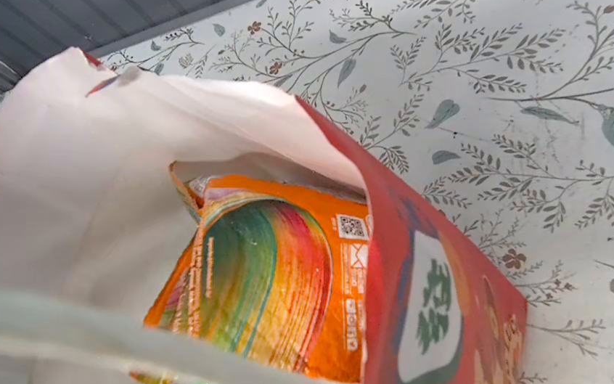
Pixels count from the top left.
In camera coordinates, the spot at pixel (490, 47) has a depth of 411 millimeters.
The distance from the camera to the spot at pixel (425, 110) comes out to 419 millimeters.
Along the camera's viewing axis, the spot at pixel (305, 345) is 166 millimeters out.
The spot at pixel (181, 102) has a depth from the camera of 177 millimeters.
